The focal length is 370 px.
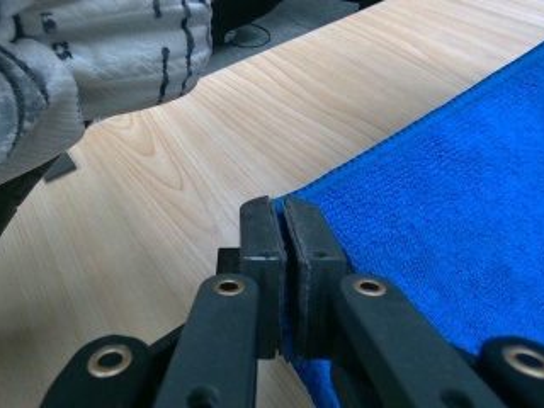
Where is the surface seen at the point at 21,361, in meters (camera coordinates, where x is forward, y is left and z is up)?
(0.153, 0.110, -0.069)

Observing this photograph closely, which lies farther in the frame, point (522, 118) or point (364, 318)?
point (522, 118)

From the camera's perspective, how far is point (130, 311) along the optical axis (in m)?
0.168

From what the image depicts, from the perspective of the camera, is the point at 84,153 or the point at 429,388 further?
the point at 84,153

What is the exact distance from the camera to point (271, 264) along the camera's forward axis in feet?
0.255

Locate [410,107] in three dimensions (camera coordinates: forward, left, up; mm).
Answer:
(265, -96, 67)

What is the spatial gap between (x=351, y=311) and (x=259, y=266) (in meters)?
0.022

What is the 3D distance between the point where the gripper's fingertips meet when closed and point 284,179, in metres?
0.112

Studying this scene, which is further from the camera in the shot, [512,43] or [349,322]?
[512,43]

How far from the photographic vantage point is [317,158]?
0.233 m

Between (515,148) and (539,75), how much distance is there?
0.148 feet

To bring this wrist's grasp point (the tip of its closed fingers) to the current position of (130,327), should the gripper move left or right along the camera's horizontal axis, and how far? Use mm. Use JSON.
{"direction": "left", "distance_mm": 65}

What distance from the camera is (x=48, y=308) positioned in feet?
0.556

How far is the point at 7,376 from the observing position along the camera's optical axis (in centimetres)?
14.9

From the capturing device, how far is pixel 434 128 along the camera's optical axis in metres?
0.146

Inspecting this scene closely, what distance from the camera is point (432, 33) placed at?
0.333 meters

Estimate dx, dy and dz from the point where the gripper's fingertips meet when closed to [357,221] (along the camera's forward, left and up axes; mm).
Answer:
(10, -27, 1)

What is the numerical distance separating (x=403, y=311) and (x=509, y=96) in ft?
0.454

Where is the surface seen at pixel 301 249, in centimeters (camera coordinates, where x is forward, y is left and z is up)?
(8.2, -0.6, -1.0)

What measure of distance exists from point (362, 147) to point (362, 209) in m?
0.123

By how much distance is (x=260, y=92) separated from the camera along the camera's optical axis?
0.924 ft

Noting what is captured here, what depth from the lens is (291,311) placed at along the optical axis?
85 mm

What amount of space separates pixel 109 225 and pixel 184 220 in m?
0.043

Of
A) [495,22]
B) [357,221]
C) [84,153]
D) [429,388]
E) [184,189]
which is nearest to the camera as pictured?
[429,388]

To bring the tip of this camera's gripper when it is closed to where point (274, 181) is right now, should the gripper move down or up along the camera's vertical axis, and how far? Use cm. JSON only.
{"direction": "up", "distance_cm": 2.0}

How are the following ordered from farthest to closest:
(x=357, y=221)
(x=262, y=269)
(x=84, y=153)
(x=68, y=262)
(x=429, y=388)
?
(x=84, y=153)
(x=68, y=262)
(x=357, y=221)
(x=262, y=269)
(x=429, y=388)

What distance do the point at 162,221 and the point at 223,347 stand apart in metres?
0.157
